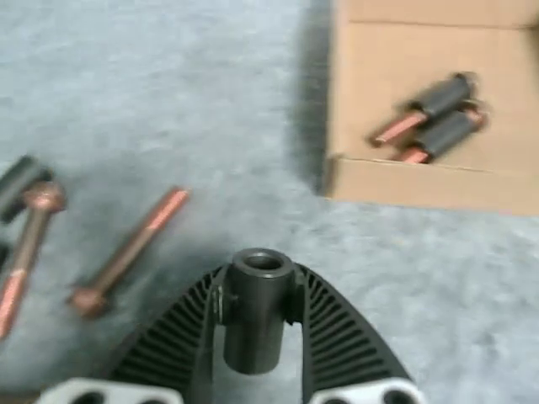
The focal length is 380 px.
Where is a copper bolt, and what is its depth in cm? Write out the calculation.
Location: (88, 300)
Endpoints: (78, 312), (187, 195)
Size in the image = √((187 - 78)² + (312 - 195)²) = 160 px
Actual size ≈ 7.1 cm
Depth = focal length × actual size / size in the image = 380 × 7.1 / 160 = 16.9 cm
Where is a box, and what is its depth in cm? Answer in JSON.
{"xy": [396, 46], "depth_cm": 25.5}
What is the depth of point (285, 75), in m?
0.244
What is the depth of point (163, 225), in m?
0.187
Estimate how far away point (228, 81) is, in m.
0.241
